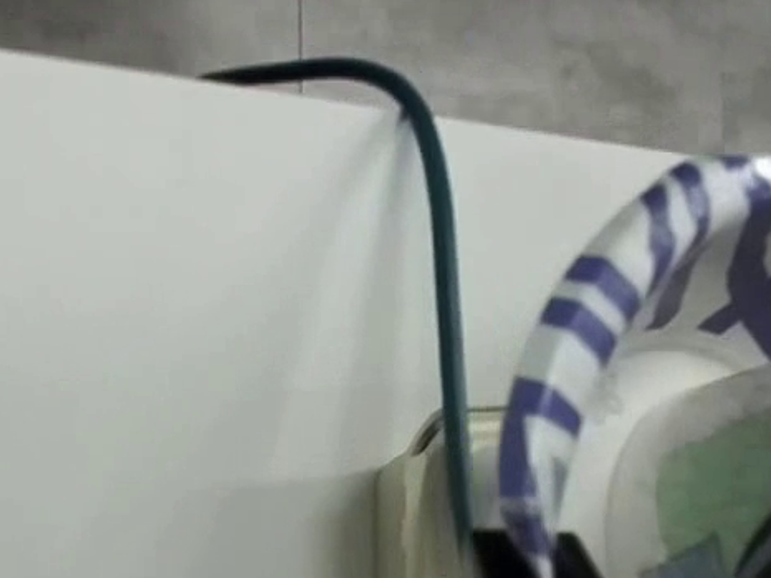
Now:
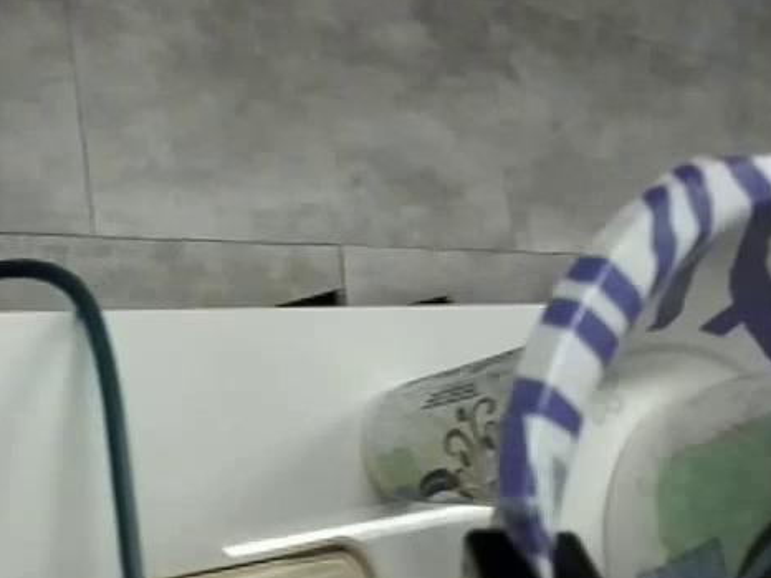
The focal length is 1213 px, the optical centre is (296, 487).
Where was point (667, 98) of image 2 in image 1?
out of view
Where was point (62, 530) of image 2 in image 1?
[366, 350]
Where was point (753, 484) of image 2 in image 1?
moved
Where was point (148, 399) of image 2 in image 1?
[460, 223]
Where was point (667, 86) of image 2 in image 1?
out of view
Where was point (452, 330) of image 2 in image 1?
hidden
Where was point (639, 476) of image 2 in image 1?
moved
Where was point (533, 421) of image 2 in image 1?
moved
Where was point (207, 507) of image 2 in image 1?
[505, 349]
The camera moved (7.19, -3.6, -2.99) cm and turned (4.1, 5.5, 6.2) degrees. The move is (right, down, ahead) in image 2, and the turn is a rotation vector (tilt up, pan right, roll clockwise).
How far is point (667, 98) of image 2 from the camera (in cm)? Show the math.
In image 1: out of view, so can't triangulate
Depth ≈ 264.2 cm
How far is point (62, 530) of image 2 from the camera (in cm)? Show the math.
In image 1: (366, 350)
Lens distortion: small
Corrected for the turn = (366, 350) rotated by (-4.1, -5.5, -6.2) degrees = (239, 437)
Shift in x = 239 - 62 = 177 px
Pixels from centre = 239 - 296 = -57 px
Depth = (focal length × move right - pixels from centre × move ahead) / shift = (1213 × 7.19 - (-57) × (-2.99)) / 177 = (8721.47 - 170.43) / 177 = 8551.04 / 177 = 48.3 cm
